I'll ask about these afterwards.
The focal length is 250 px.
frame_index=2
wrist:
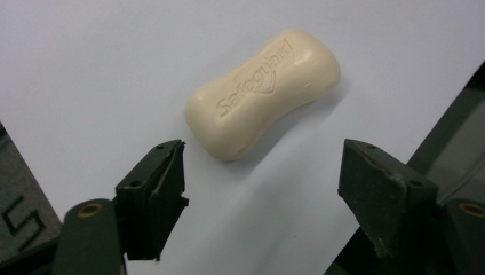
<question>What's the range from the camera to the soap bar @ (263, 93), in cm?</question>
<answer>approx. 13.2 cm</answer>
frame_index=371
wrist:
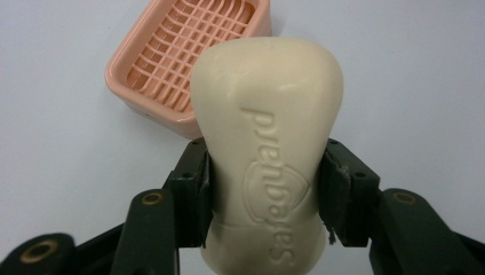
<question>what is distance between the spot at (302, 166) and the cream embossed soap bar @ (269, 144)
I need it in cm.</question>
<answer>approx. 1.4 cm</answer>
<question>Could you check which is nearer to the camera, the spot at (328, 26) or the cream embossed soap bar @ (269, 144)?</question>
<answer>the cream embossed soap bar @ (269, 144)</answer>
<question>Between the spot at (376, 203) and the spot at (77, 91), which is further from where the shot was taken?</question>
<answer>the spot at (77, 91)</answer>
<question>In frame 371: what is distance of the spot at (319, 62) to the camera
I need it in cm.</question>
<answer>approx. 7.8 cm</answer>
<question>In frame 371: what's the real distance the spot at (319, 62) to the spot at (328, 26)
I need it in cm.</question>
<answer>approx. 15.1 cm</answer>
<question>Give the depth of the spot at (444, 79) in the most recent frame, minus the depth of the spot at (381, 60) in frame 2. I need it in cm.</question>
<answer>2.8 cm</answer>
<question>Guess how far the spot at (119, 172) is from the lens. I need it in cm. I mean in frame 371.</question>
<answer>approx. 18.8 cm</answer>
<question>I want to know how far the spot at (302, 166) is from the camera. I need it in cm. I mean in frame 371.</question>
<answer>approx. 8.3 cm</answer>
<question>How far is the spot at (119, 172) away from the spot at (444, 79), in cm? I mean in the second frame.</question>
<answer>approx. 25.4 cm</answer>
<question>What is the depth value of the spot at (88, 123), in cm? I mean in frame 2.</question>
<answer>approx. 19.2 cm</answer>
